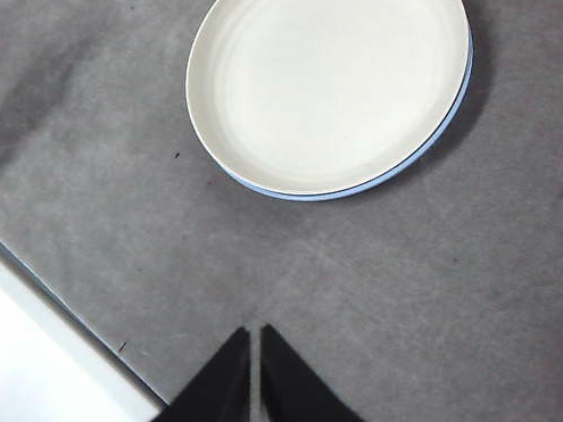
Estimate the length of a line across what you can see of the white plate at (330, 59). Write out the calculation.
Real span: about 20.4 cm
Edge pixels: (188, 73), (468, 73)
Apparent span = 468 - 188 = 280 px
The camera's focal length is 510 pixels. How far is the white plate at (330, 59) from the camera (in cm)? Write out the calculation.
Distance = focal length * real span / apparent span = 510 * 20.4 / 280 = 37.2 cm
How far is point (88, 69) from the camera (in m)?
0.50
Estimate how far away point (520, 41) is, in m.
0.35
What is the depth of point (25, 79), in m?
0.53
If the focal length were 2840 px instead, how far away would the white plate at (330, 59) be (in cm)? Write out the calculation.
Distance = focal length * real span / apparent span = 2840 * 20.4 / 280 = 206.9 cm
